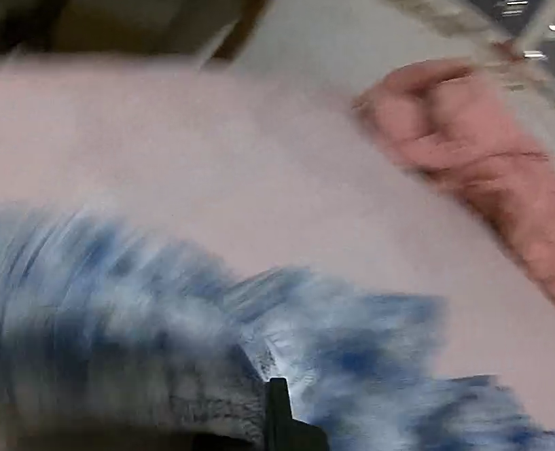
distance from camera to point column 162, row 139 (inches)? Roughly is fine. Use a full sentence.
Point column 162, row 139 appears at a camera distance of 12 inches.
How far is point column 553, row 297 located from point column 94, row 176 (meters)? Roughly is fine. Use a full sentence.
The distance separating point column 553, row 297 and point column 94, row 176 is roughly 0.87 meters.
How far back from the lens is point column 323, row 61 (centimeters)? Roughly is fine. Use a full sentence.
Point column 323, row 61 sits 120 centimeters from the camera.
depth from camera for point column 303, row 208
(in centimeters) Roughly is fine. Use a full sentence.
Along the camera's viewing axis, point column 303, row 208 is 36 centimeters out.
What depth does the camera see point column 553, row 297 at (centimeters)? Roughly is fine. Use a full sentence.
Point column 553, row 297 has a depth from the camera of 73 centimeters.
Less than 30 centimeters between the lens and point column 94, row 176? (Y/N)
Y
